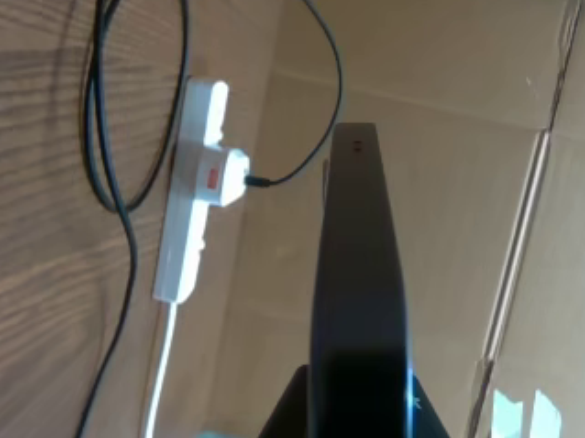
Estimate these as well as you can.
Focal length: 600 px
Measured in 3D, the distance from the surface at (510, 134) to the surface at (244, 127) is 0.42 metres.
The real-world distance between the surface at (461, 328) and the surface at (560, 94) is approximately 0.41 metres.
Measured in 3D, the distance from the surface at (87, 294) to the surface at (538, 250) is 0.75 metres.
